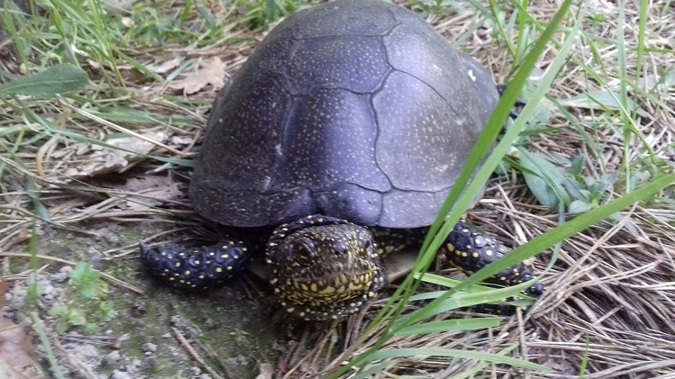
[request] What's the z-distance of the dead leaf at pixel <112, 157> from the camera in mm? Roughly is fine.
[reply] 360mm
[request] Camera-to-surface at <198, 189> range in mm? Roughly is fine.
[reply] 341mm
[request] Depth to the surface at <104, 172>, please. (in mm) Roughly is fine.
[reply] 352mm
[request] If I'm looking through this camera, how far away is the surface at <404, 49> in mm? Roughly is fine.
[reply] 348mm
